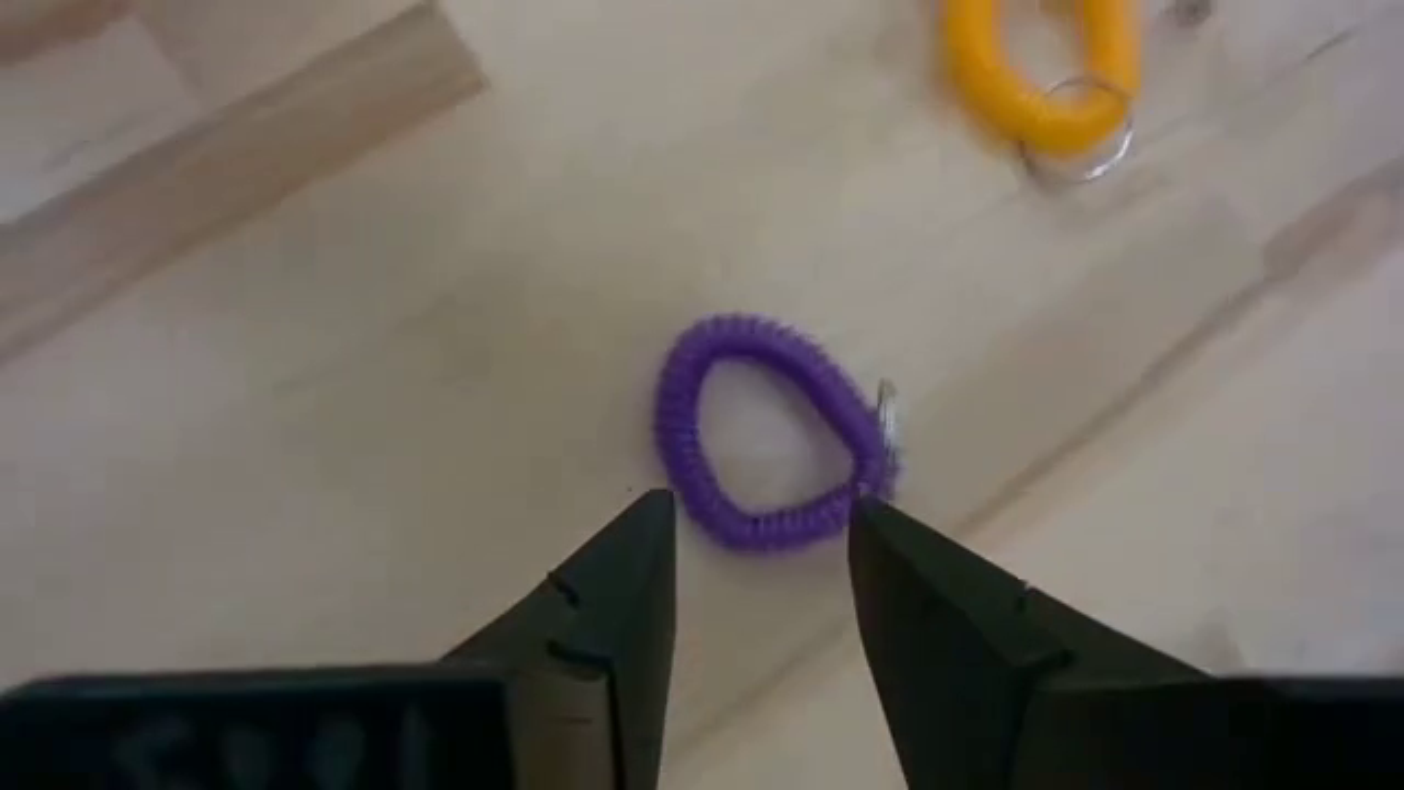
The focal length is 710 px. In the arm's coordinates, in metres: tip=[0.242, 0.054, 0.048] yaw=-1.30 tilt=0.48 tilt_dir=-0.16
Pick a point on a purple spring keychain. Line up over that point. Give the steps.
Purple spring keychain: at (766, 457)
Spot straight below the gripper: (712, 506)
Error right in the picture ≈ 0.013 m
Error up in the picture ≈ 0.010 m
Picture right, in the arm's axes = (cos(yaw), sin(yaw)) = (cos(-1.30), sin(-1.30)) = (0.267, -0.964)
Picture up, in the arm's axes = (-sin(yaw), cos(yaw)) = (0.964, 0.267)
Move = error right × picture right + error up × picture up = 0.013 × (0.267, -0.964) + 0.010 × (0.964, 0.267) = (0.013, -0.010) m
New position = tip + move = (0.242, 0.054) + (0.013, -0.010) = (0.255, 0.044) m
Distance to move = √(0.013² + (-0.010)²) = 0.016 m
Lined up before the move (within 0.02 m)? 0.016 < 0.02, so yes
